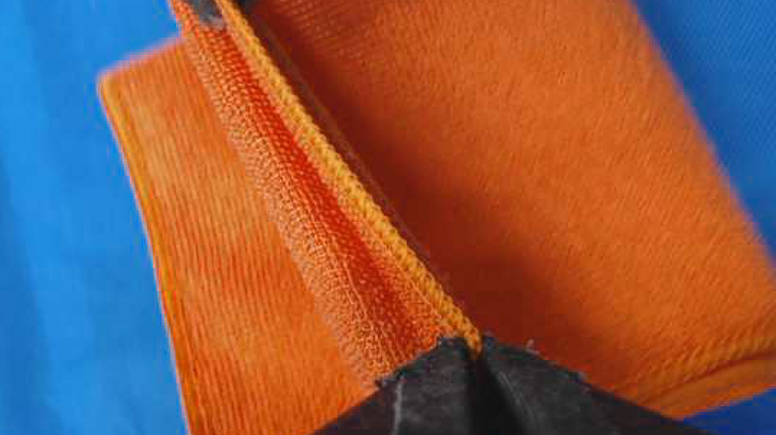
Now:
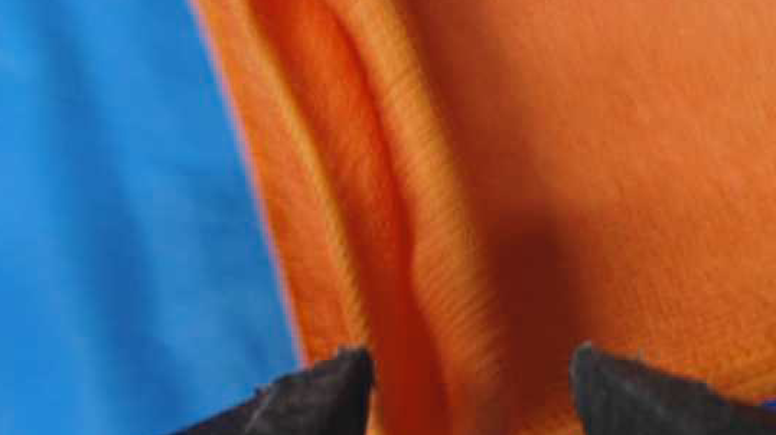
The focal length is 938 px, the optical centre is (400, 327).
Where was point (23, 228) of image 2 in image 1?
out of view
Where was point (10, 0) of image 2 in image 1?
out of view
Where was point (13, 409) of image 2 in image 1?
out of view
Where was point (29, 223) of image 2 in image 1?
out of view
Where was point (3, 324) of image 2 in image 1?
out of view
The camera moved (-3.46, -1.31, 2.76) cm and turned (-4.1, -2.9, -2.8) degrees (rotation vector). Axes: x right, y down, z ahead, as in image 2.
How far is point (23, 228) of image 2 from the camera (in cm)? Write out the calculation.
Match in image 1: out of view, so can't triangulate
Depth ≈ 22.9 cm
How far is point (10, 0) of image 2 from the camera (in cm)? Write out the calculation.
Match in image 1: out of view, so can't triangulate
Depth ≈ 23.7 cm
